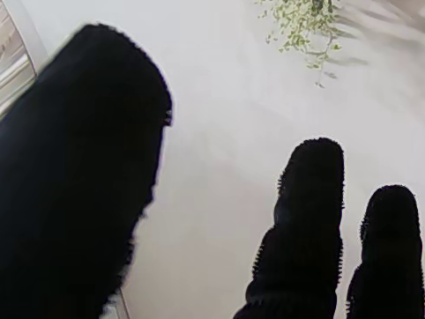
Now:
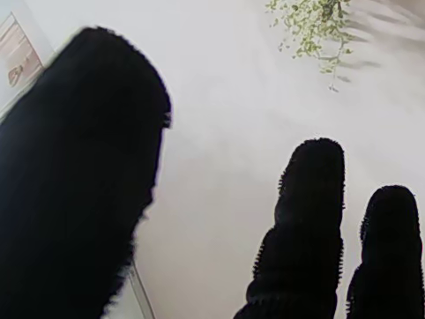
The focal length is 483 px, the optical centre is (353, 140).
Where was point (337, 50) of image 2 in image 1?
[325, 45]
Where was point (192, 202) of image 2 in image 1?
[171, 193]
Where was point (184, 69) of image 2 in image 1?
[170, 57]
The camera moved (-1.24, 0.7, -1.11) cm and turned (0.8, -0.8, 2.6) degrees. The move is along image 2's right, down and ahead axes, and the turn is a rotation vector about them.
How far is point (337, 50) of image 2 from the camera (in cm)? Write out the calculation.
Same point in image 1: (325, 45)
Lens distortion: small
Without the rotation = (325, 45) rotated by (-0.8, 0.8, -2.6) degrees = (328, 53)
Shift in x = 328 − 337 = -9 px, too small to triangulate
Depth ≈ 71.9 cm
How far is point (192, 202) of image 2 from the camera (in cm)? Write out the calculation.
Same point in image 1: (171, 193)
Lens distortion: small
Without the rotation = (171, 193) rotated by (-0.8, 0.8, -2.6) degrees = (181, 208)
Shift in x = 181 − 192 = -11 px
Pixels from centre = 181 − 353 = -172 px
Depth = (focal length × move right − pixels from centre × move ahead) / shift = (483 × (-1.24) − (-172) × (-1.11)) / (-11) = (-598.92 − 190.92) / (-11) = -789.84 / (-11) = 71.8 cm
